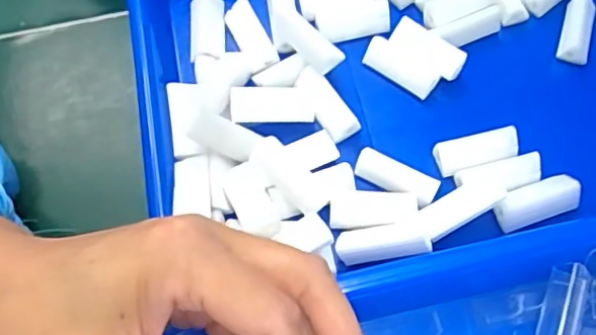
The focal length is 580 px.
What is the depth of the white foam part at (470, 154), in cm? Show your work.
Endpoints: (435, 162), (518, 138)
Real span ≈ 4.7 cm
Span in the image = √((518 - 435)² + (162 - 138)²) = 86 px
Depth = focal length × real span / span in the image = 580 × 4.7 / 86 = 31.7 cm
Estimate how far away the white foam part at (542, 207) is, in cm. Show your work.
Endpoints: (495, 217), (581, 186)
Real span ≈ 4.9 cm
Span in the image = √((581 - 495)² + (217 - 186)²) = 91 px
Depth = focal length × real span / span in the image = 580 × 4.9 / 91 = 31.2 cm
